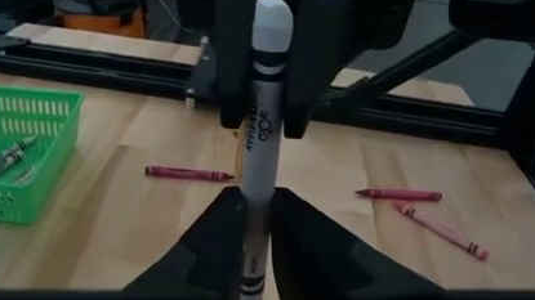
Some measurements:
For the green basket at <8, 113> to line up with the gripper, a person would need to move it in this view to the right.
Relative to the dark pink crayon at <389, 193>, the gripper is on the left.
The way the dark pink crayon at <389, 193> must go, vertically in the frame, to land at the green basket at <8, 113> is up.
